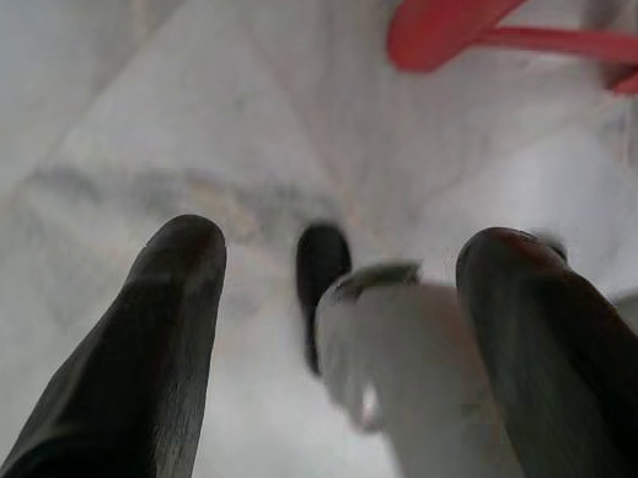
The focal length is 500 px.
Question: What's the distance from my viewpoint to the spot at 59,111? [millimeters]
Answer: around 588 millimeters

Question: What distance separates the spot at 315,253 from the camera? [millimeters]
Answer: around 614 millimeters

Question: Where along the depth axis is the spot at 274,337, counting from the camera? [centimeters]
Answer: around 63.3 centimeters

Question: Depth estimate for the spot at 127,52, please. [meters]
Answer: around 0.586 meters

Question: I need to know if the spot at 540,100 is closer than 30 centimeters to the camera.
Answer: no

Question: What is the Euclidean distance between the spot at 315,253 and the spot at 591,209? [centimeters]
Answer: around 36.9 centimeters

